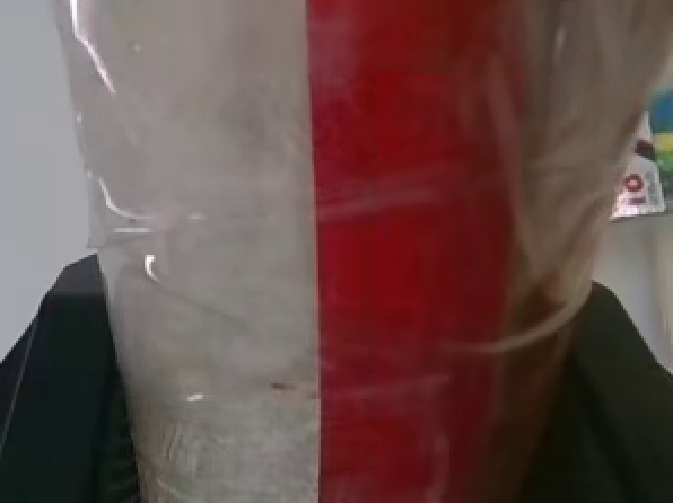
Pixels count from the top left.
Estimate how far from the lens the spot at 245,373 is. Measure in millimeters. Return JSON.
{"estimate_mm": 66}

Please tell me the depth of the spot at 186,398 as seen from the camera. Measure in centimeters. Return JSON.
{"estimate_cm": 6.8}

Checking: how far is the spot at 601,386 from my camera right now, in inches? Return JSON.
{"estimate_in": 2.8}

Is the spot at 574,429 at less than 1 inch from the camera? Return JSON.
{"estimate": false}

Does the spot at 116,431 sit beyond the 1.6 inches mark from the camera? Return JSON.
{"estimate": true}

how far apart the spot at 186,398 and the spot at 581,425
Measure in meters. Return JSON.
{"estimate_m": 0.030}

